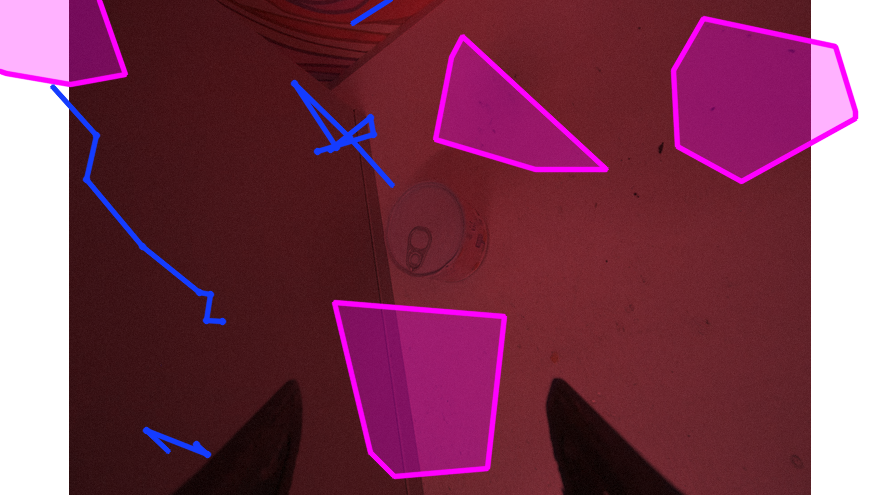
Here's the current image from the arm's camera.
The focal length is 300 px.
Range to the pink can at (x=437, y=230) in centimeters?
roughly 24.2 centimetres
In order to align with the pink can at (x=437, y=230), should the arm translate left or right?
right
